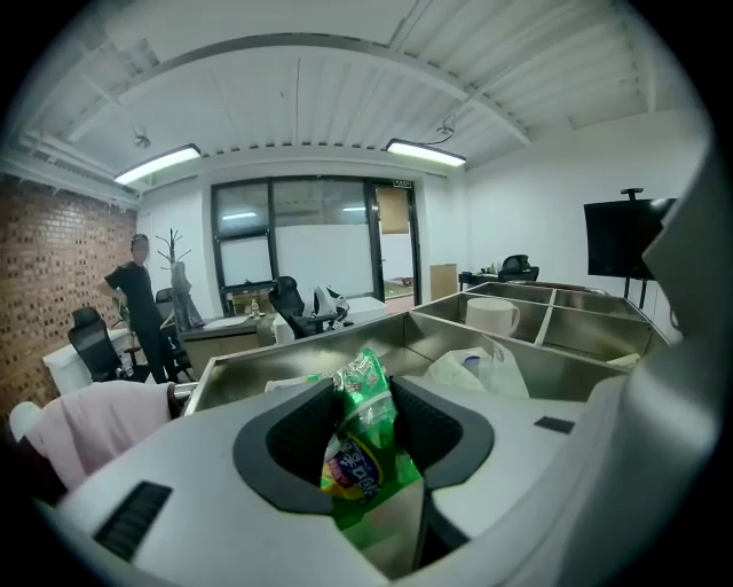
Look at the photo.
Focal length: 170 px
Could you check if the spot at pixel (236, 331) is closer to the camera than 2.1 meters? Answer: Yes.
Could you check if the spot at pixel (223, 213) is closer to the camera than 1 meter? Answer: No.
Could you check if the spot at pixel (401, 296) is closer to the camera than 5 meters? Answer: Yes.
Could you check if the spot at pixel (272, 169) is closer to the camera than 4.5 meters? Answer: Yes.
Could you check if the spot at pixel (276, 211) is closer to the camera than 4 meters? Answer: Yes.
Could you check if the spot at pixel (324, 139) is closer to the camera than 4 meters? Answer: Yes.
